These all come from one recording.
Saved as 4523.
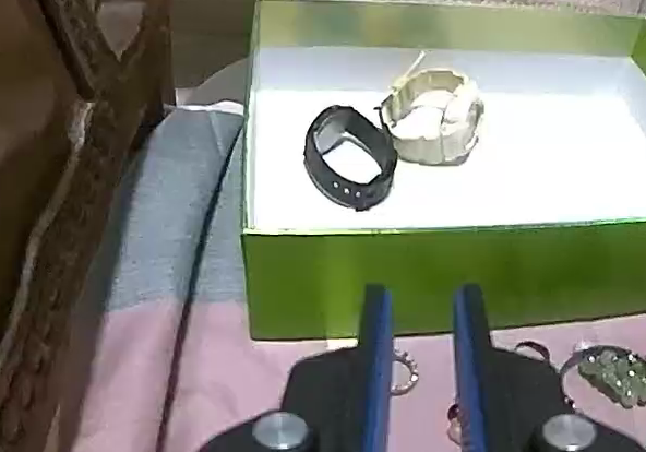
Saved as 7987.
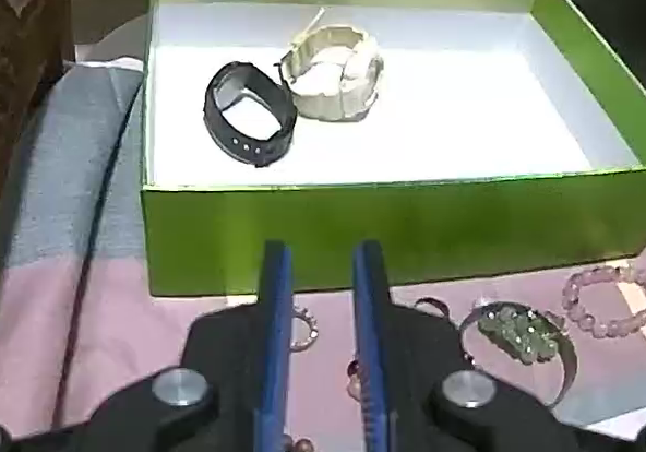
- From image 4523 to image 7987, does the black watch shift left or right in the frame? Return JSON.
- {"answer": "left"}
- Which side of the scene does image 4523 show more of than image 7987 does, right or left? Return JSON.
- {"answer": "left"}
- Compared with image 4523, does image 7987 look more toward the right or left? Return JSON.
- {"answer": "right"}
